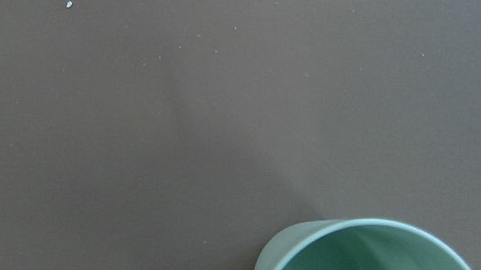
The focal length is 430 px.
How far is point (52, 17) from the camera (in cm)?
22.7
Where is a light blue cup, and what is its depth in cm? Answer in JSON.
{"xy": [365, 264], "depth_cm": 20.2}
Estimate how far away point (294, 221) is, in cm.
21.1
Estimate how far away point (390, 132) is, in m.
0.22
